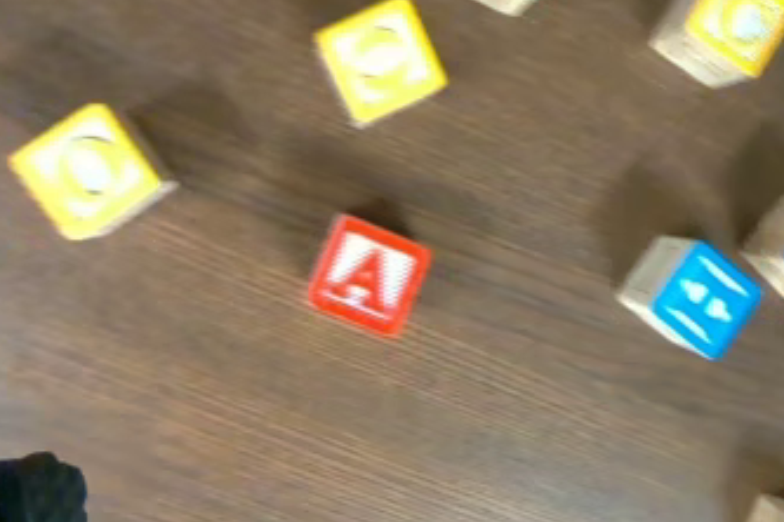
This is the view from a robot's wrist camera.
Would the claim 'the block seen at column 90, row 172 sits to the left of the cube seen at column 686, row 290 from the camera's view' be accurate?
Yes.
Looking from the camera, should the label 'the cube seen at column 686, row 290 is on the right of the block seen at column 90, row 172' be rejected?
No.
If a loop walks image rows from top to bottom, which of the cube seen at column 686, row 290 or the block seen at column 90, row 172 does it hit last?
The cube.
